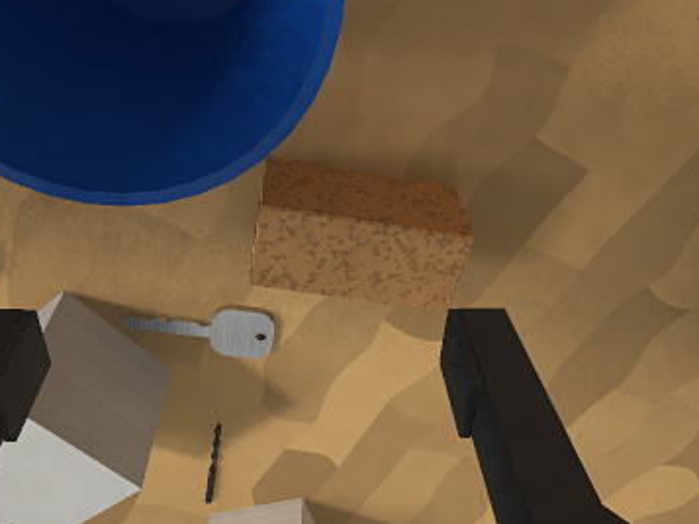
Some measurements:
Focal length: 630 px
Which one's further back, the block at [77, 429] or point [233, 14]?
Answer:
block at [77, 429]
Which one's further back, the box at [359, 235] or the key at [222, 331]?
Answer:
key
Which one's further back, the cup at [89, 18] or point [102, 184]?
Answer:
cup at [89, 18]
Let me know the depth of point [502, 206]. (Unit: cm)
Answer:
21.8
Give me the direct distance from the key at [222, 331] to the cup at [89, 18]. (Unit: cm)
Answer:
12.4
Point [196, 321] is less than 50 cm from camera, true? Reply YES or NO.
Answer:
YES
